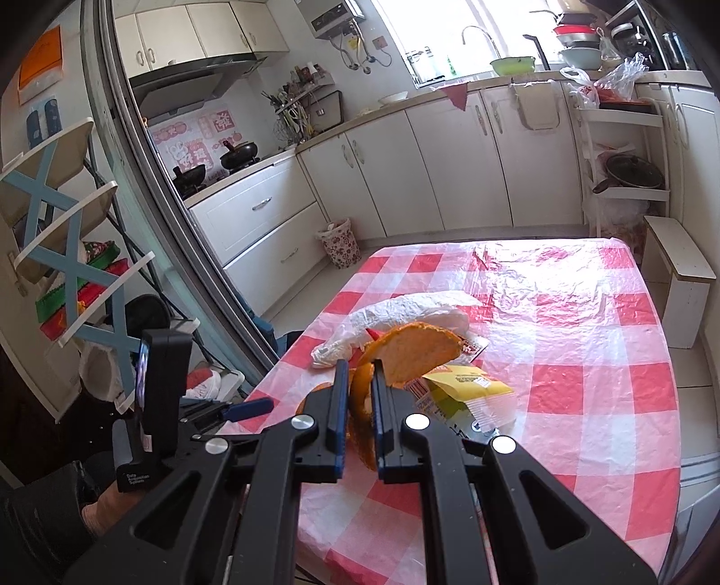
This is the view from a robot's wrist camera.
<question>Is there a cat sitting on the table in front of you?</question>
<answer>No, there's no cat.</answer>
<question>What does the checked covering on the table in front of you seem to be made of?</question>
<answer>Thin, shiny plastic</answer>
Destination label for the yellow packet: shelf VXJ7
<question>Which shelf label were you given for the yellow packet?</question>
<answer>Shelf VXJ7</answer>
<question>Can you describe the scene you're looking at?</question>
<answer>I'm looking across a table with a red and white checked cover, where an orange peel, a yellow packet and some white plastic are gathered near my gripper. Behind it is a kitchen with pale cabinets, a range hood, black pans on the stove and a bright window over the counter. A folding shelf stands on the left, and a white rack holding a pan is on the right.</answer>
<question>Tell me which of the point at [312, 310] and the point at [221, 363] is more distant from the lens.</question>
<answer>point at [312, 310]</answer>
<question>In this picture, how far from the camera is the pink wall stickers @ [195, 141] (m)? Digits only.</question>
<answer>1.390</answer>
<question>Less than 3 m between the lens and the point at [299, 217]? Reply YES or NO.</question>
<answer>YES</answer>
